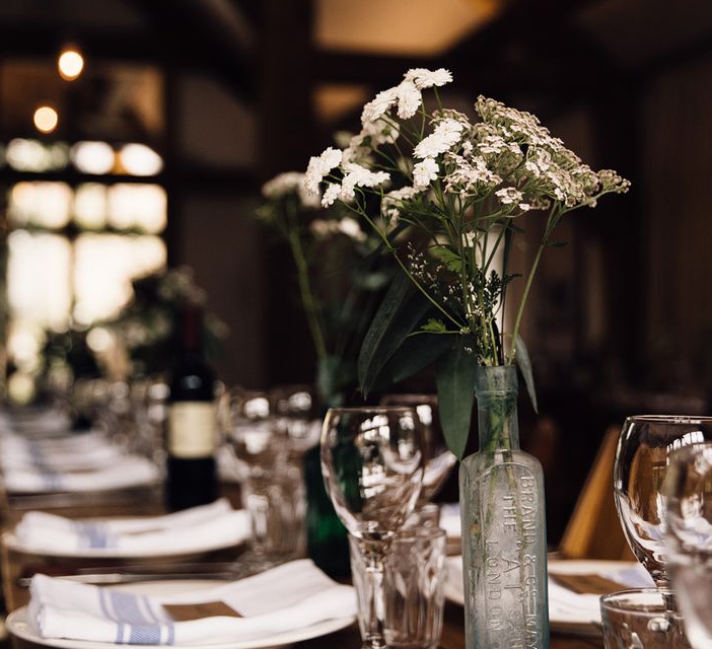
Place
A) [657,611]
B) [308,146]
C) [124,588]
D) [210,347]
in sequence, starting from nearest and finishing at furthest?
[657,611] → [124,588] → [210,347] → [308,146]

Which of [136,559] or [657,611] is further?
[136,559]

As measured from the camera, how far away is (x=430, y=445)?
4.31 feet

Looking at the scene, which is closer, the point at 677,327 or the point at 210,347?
the point at 210,347

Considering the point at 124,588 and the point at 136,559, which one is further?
the point at 136,559

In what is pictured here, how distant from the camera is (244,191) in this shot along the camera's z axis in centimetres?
1114

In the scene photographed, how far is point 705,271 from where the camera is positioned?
27.5 feet

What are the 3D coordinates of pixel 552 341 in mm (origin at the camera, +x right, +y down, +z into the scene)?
(1767, 151, 10185)

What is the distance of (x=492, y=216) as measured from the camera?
827mm

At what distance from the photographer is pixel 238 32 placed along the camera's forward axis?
9579 millimetres

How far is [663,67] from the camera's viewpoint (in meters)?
8.85

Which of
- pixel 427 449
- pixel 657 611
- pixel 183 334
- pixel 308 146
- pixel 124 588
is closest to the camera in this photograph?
pixel 657 611

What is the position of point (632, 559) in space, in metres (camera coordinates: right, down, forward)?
(0.40, 0.34, 1.62)

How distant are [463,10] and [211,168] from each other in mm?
3965

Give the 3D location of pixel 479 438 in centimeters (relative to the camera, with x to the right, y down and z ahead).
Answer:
(9, 9, 86)

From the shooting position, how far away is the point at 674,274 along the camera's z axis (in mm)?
8766

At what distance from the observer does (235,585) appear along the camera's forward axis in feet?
3.72

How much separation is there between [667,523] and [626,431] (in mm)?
207

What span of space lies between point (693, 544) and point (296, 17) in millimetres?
5592

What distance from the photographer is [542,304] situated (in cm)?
1037

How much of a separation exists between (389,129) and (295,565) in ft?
1.53

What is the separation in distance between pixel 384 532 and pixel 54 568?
0.55 metres

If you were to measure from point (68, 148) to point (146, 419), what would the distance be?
861 centimetres
